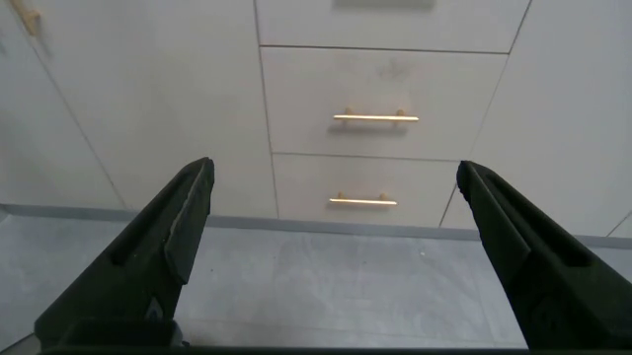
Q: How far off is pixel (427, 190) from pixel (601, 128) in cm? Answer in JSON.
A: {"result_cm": 34.6}
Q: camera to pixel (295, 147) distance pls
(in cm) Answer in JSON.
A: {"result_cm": 68.8}
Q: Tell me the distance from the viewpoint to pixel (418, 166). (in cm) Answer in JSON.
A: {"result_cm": 70.8}
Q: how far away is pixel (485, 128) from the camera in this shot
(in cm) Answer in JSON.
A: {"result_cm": 63.4}
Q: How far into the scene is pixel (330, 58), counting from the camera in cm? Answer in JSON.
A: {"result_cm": 55.2}
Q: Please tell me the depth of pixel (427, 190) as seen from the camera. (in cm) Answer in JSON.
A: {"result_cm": 75.8}
